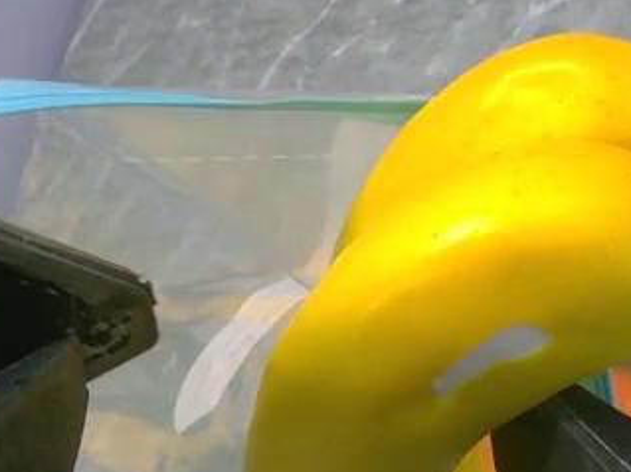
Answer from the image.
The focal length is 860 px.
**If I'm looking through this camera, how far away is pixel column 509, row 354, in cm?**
Around 10.3 centimeters

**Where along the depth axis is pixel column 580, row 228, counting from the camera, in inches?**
Around 3.8 inches

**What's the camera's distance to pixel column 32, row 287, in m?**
Around 0.148 meters

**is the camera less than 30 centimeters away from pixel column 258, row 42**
No

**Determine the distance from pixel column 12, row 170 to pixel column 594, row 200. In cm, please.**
Around 62.1 centimeters

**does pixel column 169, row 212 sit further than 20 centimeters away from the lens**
Yes

